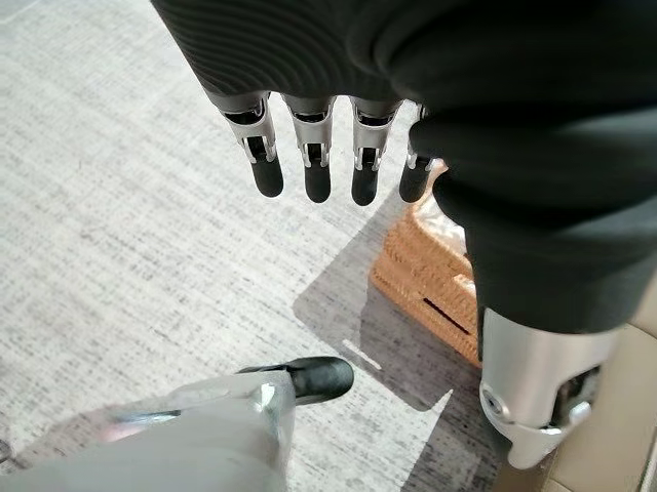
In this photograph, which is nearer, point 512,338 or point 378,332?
point 512,338

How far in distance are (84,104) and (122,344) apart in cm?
47.0

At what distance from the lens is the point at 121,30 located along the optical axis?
68.1cm

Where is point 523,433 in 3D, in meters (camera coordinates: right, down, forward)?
(0.048, 0.043, 0.083)

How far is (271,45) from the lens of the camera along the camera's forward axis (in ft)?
0.233

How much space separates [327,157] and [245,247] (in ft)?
1.448

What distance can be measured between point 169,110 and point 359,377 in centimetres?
62.7

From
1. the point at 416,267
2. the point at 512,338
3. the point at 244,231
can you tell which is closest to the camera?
the point at 512,338

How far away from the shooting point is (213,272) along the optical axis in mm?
557

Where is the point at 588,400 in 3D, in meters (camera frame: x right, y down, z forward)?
(0.059, 0.032, 0.076)

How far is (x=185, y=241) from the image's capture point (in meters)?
0.566

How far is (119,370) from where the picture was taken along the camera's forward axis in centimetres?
49.1

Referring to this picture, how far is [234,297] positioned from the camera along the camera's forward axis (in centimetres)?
54.9

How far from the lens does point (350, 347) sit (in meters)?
0.557

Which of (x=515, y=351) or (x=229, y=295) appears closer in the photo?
(x=515, y=351)

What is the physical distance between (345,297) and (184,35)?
52.3 cm

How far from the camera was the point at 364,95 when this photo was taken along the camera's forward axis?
0.085 m

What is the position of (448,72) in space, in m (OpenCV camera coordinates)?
(0.018, -0.031, 0.052)

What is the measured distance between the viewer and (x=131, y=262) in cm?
54.2

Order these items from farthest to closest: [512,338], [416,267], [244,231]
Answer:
1. [244,231]
2. [416,267]
3. [512,338]

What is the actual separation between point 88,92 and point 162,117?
0.147 metres

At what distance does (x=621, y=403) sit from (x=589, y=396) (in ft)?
1.351
